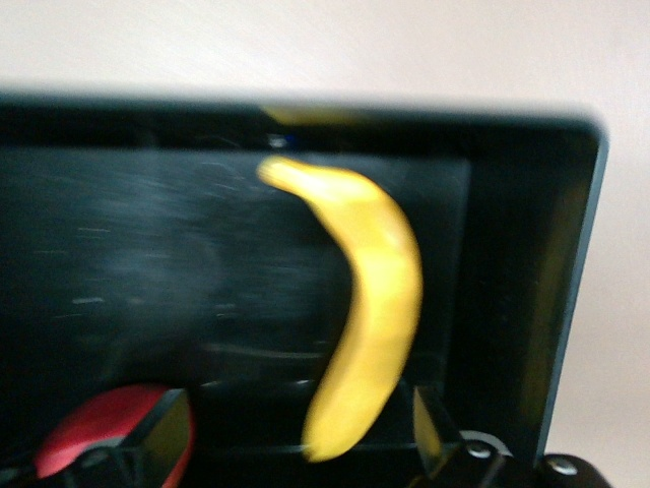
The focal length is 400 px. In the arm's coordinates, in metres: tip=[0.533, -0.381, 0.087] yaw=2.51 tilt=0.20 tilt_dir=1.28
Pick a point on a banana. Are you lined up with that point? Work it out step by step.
Banana: at (362, 218)
Going straight down, the gripper lands at: (301, 305)
Error right in the image ≈ 0.032 m
Error up in the image ≈ 0.064 m
Image right, in the arm's axes = (cos(yaw), sin(yaw)) = (cos(2.51), sin(2.51)) = (-0.807, 0.590)
Image up, in the arm's axes = (-sin(yaw), cos(yaw)) = (-0.590, -0.807)
Move = error right × image right + error up × image up = 0.032 × (-0.807, 0.590) + 0.064 × (-0.590, -0.807) = (-0.064, -0.033) m
New position = tip + move = (0.533, -0.381) + (-0.064, -0.033) = (0.469, -0.414) m
Distance to move = √((-0.064)² + (-0.033)²) = 0.072 m
Lined up (within 0.02 m)? 0.072 ≥ 0.02, so no
